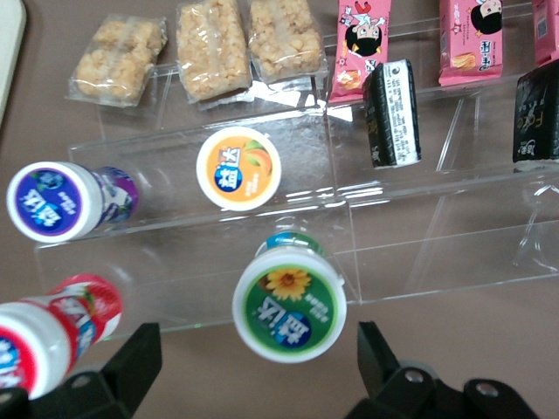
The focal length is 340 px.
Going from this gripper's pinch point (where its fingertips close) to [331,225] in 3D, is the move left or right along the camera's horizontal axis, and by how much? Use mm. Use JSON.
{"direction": "right", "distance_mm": 44}

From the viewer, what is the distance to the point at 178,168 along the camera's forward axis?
0.383m

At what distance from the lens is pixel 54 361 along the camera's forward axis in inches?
6.67

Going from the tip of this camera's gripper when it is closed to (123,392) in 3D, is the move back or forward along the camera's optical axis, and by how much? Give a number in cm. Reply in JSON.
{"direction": "back", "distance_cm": 4.8}

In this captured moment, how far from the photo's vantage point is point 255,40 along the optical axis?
336 mm

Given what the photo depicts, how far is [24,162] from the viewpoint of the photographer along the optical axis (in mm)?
389

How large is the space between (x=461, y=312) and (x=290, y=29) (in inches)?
14.60

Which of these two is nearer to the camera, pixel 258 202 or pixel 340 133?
pixel 258 202

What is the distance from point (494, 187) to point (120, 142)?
42.7 cm

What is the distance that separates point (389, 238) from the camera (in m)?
0.386

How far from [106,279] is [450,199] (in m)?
0.353

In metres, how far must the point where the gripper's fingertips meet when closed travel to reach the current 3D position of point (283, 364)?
0.284

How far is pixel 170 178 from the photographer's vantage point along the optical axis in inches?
15.14

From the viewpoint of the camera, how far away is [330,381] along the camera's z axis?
40.6 cm

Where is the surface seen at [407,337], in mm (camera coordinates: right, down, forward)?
(148, 152, 400)

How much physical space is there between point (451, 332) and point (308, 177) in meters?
0.251

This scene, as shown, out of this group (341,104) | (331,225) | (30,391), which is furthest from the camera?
(341,104)

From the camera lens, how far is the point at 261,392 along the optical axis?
0.408m

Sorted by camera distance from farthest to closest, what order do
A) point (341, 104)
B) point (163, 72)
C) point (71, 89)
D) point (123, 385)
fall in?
point (163, 72), point (71, 89), point (341, 104), point (123, 385)

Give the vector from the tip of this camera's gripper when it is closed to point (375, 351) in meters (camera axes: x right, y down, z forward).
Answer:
(0.041, -0.006, -0.042)

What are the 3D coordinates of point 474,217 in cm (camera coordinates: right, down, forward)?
(21.9, 0.9, 38.3)

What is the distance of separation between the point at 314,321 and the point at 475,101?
33.7cm

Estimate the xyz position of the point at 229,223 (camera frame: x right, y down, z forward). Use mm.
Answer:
(-39, 9, 242)

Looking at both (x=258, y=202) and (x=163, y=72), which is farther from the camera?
(x=163, y=72)

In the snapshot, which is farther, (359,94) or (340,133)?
(340,133)

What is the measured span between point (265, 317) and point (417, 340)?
31.0 cm

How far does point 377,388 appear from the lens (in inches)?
4.25
